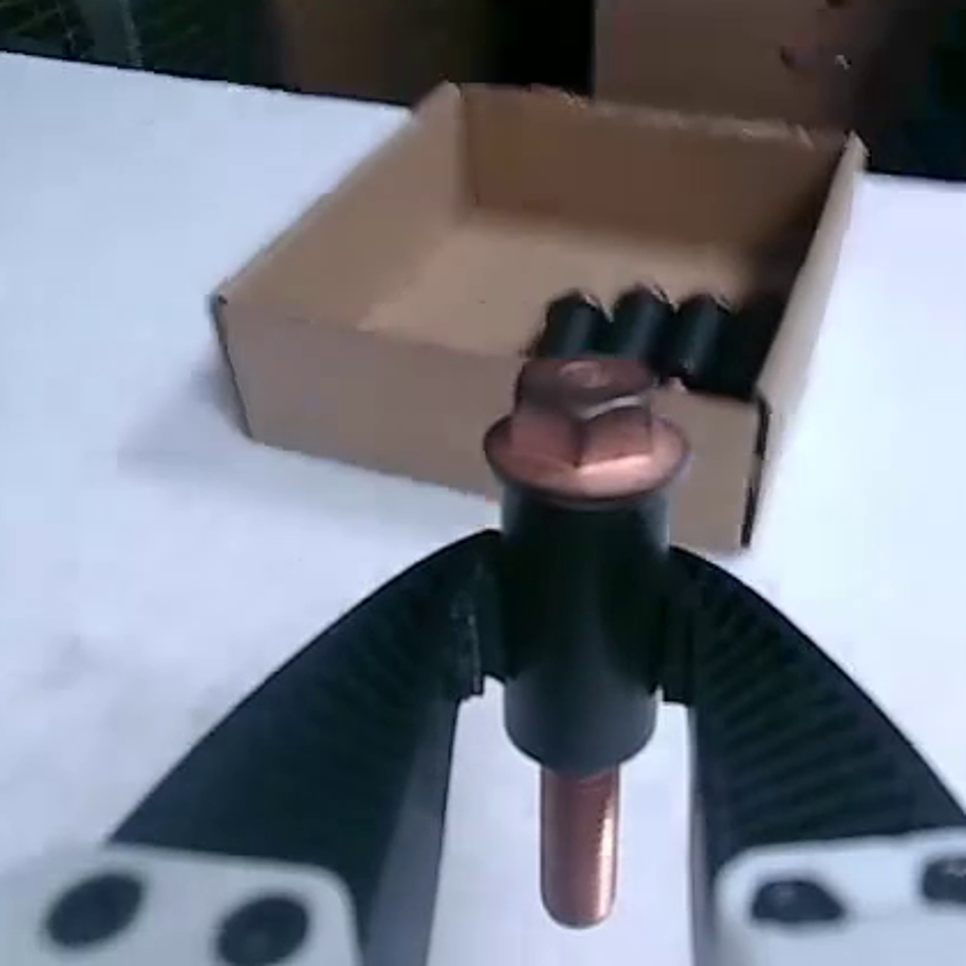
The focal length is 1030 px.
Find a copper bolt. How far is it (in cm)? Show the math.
Pixel: (578, 806)
Edges: (541, 849), (615, 849)
Apparent span = 615 - 541 = 74 px
Physical span ≈ 1.1 cm
Distance = focal length · physical span / apparent span = 1030 · 1.1 / 74 = 15.3 cm
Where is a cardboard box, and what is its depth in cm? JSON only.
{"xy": [403, 385], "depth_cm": 28.7}
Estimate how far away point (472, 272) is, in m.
0.413
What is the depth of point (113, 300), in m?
0.375
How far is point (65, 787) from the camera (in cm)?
23.2
